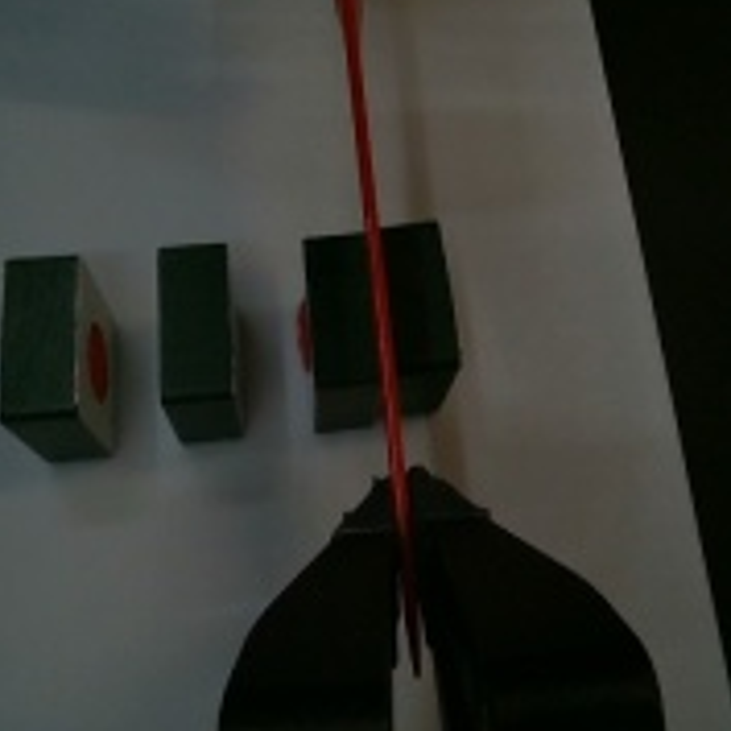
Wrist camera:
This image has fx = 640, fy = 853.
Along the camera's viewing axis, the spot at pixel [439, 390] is 7.5 in out.
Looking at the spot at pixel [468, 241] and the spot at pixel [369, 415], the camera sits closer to the spot at pixel [369, 415].
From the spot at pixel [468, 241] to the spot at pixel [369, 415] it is 2.6 in.
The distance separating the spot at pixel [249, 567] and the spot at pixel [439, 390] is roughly 2.7 in.
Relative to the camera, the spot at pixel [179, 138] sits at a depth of 9.2 in.
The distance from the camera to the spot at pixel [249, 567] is 7.5 in.
